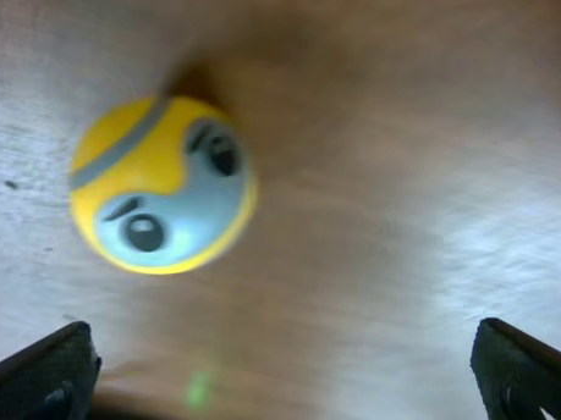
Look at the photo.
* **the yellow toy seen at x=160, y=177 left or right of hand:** left
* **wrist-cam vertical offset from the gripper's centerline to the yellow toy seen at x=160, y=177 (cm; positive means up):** 3.3
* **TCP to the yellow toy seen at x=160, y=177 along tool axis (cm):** 2.3
